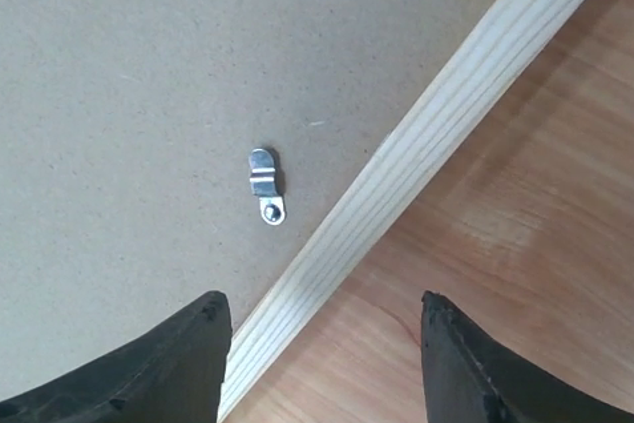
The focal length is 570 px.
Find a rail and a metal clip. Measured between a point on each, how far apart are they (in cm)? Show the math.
Rail: pixel (449, 108), depth ≈ 13.9 cm
Metal clip: pixel (266, 182), depth ≈ 17.2 cm
Offset across the image ≈ 5.1 cm
Depth offset = 17.2 − 13.9 = 3.3 cm
Straight-line distance = √(offset across the image² + depth offset²) = √(5.1² + 3.3²) = 6.1 cm
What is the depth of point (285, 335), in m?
0.19
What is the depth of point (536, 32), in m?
0.13
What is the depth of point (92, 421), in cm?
7.2
